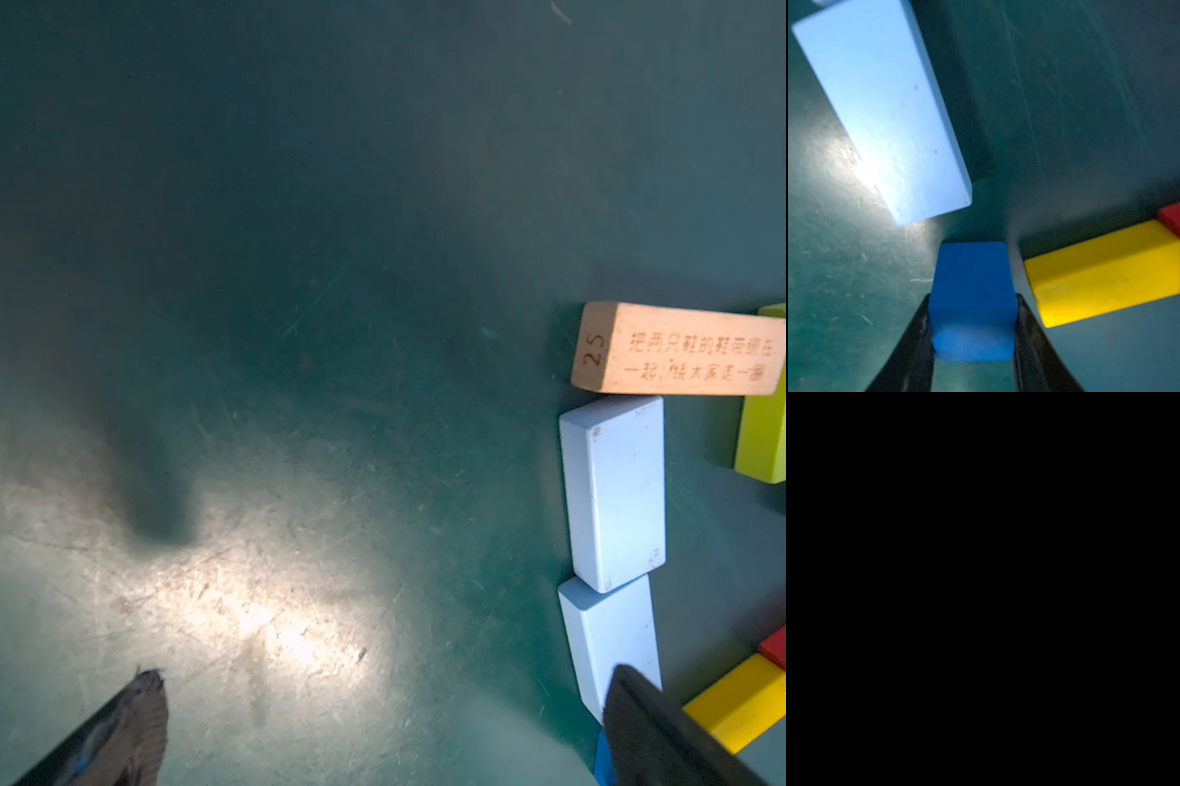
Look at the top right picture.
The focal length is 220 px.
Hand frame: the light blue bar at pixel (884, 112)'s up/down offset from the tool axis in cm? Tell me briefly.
Roughly 7.8 cm up.
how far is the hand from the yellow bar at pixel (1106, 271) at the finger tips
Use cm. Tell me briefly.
5.5 cm.
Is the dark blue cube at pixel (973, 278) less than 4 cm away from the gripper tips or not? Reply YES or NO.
YES
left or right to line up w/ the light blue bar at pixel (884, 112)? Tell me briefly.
Left, judging by the image.
